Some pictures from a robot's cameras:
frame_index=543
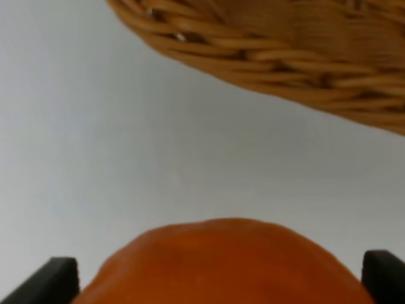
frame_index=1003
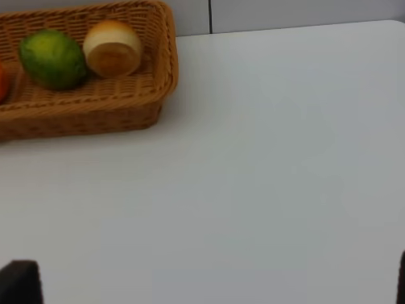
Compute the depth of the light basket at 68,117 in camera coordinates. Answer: About 51.0 cm.
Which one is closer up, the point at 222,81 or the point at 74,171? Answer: The point at 74,171 is nearer.
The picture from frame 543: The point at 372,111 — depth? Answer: About 14.6 cm from the camera.
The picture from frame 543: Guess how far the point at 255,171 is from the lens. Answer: Depth: 19.8 cm.
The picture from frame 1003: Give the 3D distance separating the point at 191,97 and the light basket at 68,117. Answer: It's about 15.0 cm.
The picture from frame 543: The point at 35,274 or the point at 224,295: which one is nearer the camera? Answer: The point at 224,295 is nearer.
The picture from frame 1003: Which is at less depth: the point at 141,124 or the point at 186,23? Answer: The point at 141,124 is in front.
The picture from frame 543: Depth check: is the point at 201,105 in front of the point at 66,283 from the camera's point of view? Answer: No
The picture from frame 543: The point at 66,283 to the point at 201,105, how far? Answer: My estimate is 9.7 cm.
